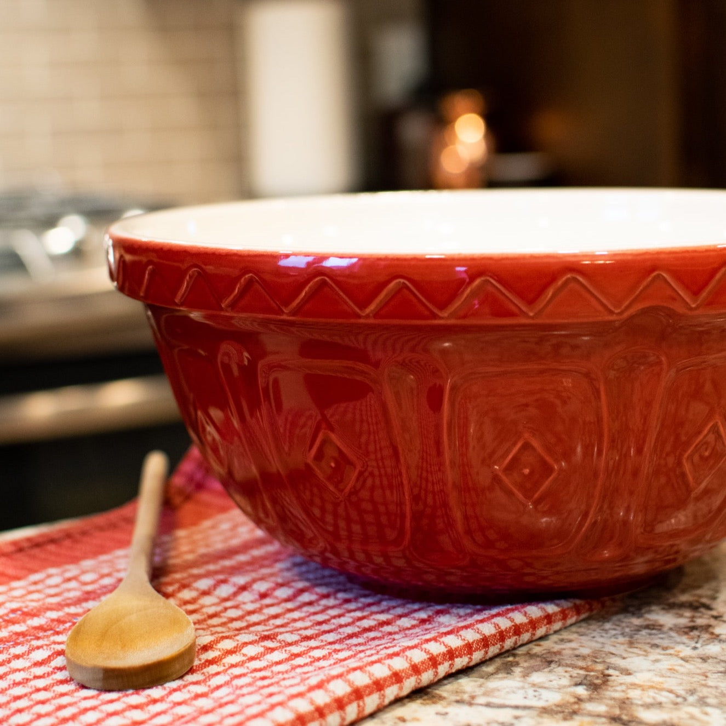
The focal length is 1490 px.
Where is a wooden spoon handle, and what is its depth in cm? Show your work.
Position in the image: (148, 513)
Endpoints: (135, 577), (158, 451)
Size in pixels = √((158 − 135)² + (577 − 451)²) = 128 px
Actual size ≈ 5.4 cm
Distance = focal length × actual size ÷ size in pixels = 1490 × 5.4 ÷ 128 = 62.9 cm
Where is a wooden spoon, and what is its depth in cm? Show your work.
Position in the image: (135, 612)
Endpoints: (120, 689), (163, 453)
Size in pixels = √((163 − 120)² + (689 − 453)²) = 240 px
Actual size ≈ 8.2 cm
Distance = focal length × actual size ÷ size in pixels = 1490 × 8.2 ÷ 240 = 50.9 cm
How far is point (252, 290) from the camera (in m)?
0.477
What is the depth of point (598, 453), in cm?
49.2
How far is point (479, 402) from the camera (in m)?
0.484
